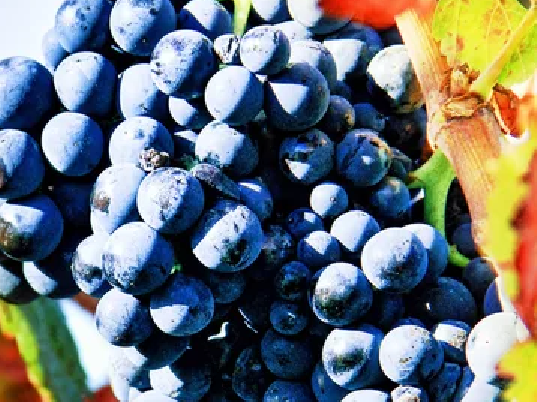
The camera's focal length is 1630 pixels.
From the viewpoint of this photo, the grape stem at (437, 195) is 37.3cm away.
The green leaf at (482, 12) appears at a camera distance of 37.4cm.
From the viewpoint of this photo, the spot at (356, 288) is 35.1cm away.
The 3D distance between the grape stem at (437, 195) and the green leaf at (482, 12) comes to 4.3cm.
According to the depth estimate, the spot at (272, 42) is 35.7cm from the camera.
